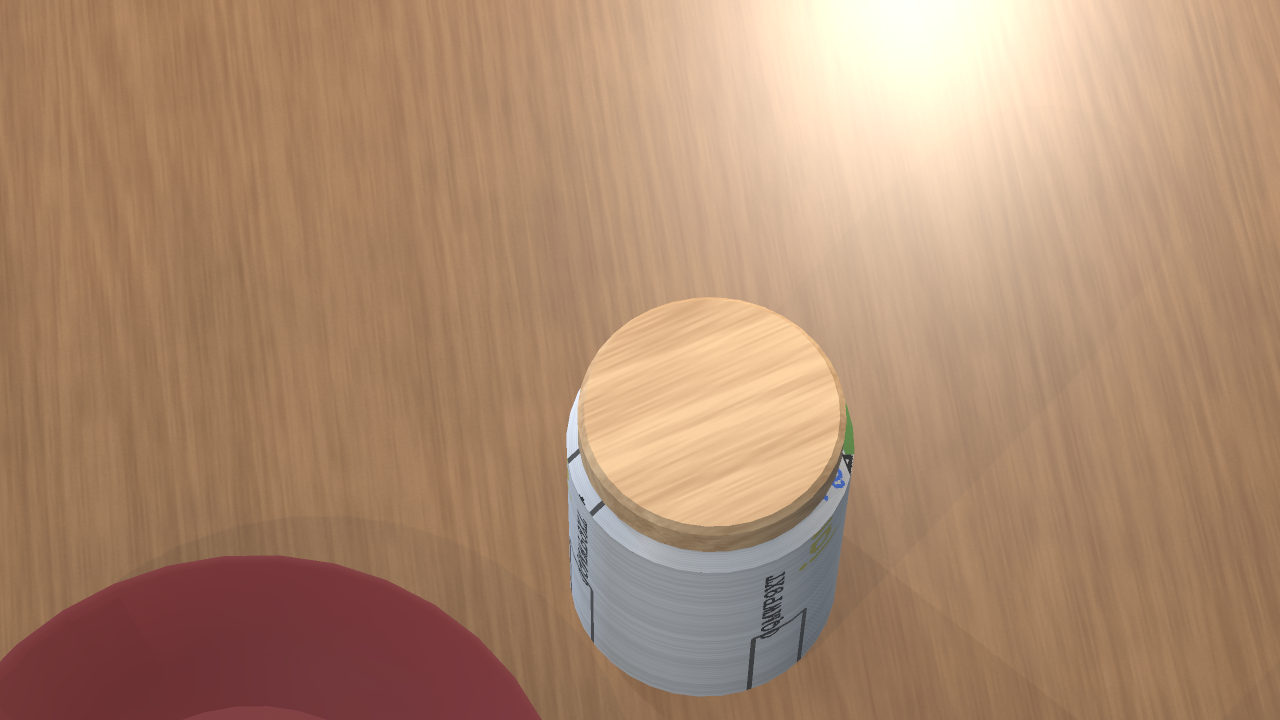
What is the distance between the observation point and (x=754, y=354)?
98.8 cm

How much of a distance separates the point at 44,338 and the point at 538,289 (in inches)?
6.60

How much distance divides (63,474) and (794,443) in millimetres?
268

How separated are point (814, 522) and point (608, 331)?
0.169 meters

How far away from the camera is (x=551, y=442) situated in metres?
1.107

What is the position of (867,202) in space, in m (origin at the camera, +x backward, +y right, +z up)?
(-1.152, 0.079, 0.054)

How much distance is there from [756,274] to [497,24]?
137 mm

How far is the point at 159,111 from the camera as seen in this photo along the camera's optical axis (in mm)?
1168

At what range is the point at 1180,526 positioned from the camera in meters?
1.094

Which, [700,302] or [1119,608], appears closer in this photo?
[700,302]

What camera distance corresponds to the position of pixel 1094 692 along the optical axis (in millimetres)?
1065

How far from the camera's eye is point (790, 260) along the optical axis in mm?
1141

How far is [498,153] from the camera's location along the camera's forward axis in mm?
1161

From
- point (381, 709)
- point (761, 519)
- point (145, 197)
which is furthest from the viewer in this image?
point (145, 197)

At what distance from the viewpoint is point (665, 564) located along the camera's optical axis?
977mm

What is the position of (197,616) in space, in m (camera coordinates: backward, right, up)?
(-1.058, -0.141, -0.081)

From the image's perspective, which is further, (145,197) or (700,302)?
(145,197)
